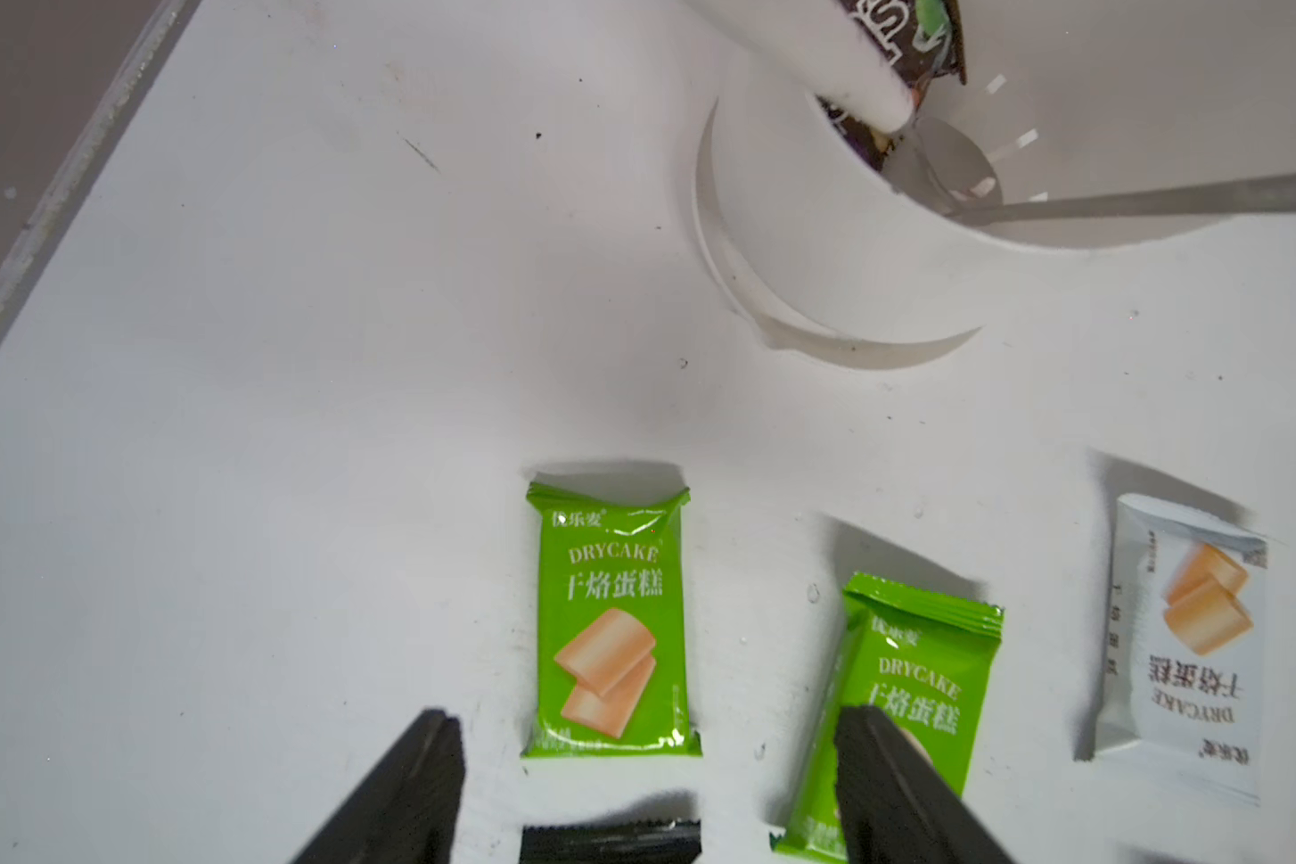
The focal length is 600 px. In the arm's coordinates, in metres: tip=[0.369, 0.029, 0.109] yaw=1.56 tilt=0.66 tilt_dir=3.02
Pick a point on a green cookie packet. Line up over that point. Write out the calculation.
Green cookie packet: at (610, 618)
Spot straight below the gripper: (628, 629)
Error right in the picture ≈ -0.006 m
Error up in the picture ≈ 0.004 m
Picture right, in the arm's axes = (cos(yaw), sin(yaw)) = (cos(1.56), sin(1.56)) = (0.011, 1.000)
Picture up, in the arm's axes = (-sin(yaw), cos(yaw)) = (-1.000, 0.011)
Move = error right × picture right + error up × picture up = -0.006 × (0.011, 1.000) + 0.004 × (-1.000, 0.011) = (-0.004, -0.006) m
Goal = tip + move = (0.369, 0.029) + (-0.004, -0.006) = (0.365, 0.023) m
Distance to move = √((-0.004)² + (-0.006)²) = 0.007 m
Lined up to begin with (within 0.02 m)? 0.007 < 0.02, so yes
